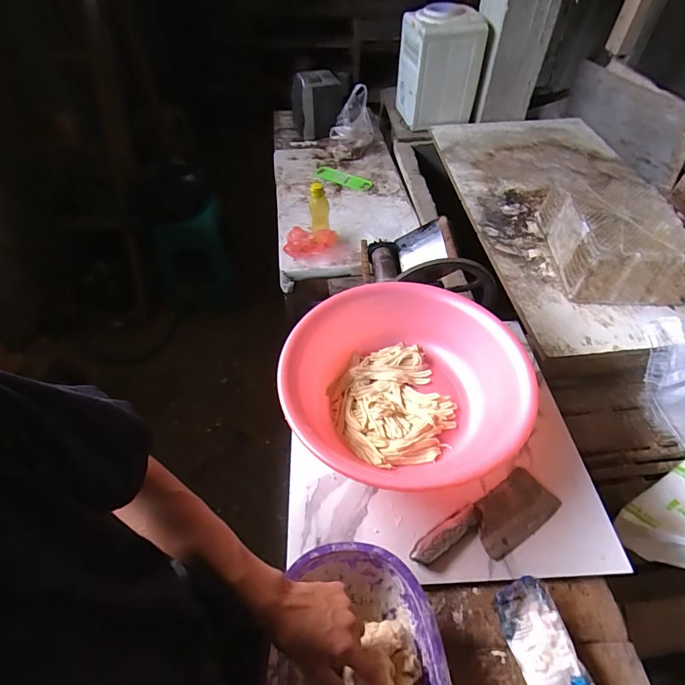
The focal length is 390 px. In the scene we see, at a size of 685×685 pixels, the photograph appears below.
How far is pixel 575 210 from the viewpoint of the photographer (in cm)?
126.9

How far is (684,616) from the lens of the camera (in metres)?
0.73

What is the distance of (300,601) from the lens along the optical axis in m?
0.43

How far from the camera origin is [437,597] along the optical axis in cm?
55.6

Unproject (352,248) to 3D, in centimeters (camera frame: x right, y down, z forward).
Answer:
(3.7, -34.2, 143.7)

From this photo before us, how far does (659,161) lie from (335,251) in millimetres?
1419

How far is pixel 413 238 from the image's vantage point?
1.03m

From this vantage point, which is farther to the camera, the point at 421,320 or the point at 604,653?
the point at 421,320

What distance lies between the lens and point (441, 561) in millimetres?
566

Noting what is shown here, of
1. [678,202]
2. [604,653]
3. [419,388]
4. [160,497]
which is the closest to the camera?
[160,497]

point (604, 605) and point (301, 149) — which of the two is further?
point (301, 149)

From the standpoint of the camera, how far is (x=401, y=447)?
663mm

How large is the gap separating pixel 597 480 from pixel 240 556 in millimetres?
1029

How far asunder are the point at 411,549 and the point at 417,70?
219.4 cm

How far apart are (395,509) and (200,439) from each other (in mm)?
1232

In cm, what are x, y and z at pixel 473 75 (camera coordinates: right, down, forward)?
(59.7, -121.6, 179.4)

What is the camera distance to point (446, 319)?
78.2 cm

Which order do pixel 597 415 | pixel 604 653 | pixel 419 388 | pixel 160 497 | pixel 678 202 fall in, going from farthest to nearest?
1. pixel 678 202
2. pixel 597 415
3. pixel 419 388
4. pixel 604 653
5. pixel 160 497

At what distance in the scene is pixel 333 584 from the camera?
463 mm

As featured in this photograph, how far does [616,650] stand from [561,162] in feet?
5.90

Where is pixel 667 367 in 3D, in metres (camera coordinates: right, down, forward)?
(0.921, 0.071, 1.116)

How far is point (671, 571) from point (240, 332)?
167.6cm
